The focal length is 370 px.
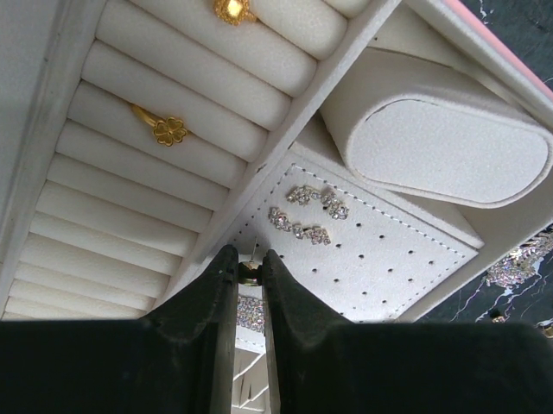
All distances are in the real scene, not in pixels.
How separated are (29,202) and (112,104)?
1.81 inches

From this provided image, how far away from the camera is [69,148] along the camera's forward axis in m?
0.116

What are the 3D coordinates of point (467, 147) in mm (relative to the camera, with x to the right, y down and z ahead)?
(58, -18, 116)

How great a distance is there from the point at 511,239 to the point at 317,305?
0.337 feet

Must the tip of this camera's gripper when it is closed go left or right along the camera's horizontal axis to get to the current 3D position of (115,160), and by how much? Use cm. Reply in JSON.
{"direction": "left", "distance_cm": 4.3}

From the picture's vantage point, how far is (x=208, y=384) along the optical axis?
0.197 feet

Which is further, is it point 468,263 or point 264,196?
point 468,263

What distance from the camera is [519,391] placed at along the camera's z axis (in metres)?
0.031

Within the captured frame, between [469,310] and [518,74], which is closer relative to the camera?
[518,74]

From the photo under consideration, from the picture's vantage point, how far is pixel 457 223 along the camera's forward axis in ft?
0.496

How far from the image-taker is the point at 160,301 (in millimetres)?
163

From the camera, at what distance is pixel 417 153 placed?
116 mm

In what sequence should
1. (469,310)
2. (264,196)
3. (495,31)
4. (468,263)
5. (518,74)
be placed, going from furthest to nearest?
(469,310) > (495,31) > (468,263) > (264,196) > (518,74)

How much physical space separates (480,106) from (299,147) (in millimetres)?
53

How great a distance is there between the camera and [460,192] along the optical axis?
128mm

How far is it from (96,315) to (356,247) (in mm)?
123

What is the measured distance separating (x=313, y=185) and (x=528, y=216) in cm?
8.4

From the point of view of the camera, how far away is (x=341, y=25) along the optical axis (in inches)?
4.13

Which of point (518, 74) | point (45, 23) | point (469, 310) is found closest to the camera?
point (45, 23)

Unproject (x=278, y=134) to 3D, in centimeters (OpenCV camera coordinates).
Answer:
(0.1, -2.3, 11.8)

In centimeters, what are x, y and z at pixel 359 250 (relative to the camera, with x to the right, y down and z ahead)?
(3.3, 1.8, 15.2)

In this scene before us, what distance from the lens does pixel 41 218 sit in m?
0.132

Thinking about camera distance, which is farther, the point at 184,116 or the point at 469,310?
the point at 469,310

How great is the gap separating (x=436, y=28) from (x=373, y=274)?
95 mm

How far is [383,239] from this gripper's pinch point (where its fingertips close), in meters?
0.053

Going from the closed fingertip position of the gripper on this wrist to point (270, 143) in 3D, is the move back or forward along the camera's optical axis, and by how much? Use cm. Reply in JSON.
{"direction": "back", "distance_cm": 2.8}

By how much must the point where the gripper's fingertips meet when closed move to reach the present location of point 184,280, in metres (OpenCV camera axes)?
(-0.027, 0.011, 0.004)
